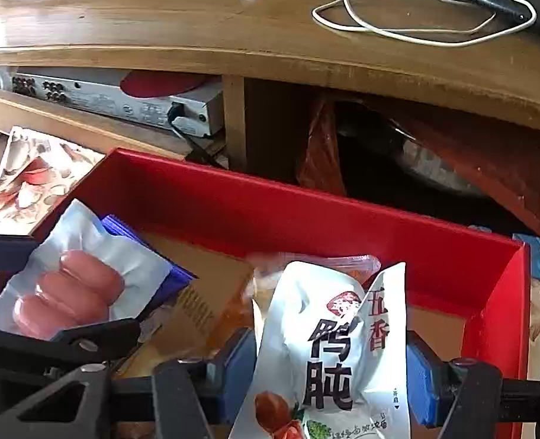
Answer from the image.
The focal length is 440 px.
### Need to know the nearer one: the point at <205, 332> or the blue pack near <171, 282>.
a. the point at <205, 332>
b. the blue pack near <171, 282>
b. the blue pack near <171, 282>

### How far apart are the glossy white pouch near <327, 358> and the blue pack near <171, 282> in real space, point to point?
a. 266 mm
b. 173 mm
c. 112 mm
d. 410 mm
c. 112 mm

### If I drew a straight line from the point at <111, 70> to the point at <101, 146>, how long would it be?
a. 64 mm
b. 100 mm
b. 100 mm

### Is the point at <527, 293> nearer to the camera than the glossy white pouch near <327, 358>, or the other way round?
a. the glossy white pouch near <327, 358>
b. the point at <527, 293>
a. the glossy white pouch near <327, 358>

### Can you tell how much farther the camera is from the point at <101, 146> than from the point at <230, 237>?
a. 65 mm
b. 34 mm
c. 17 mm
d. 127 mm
a. 65 mm

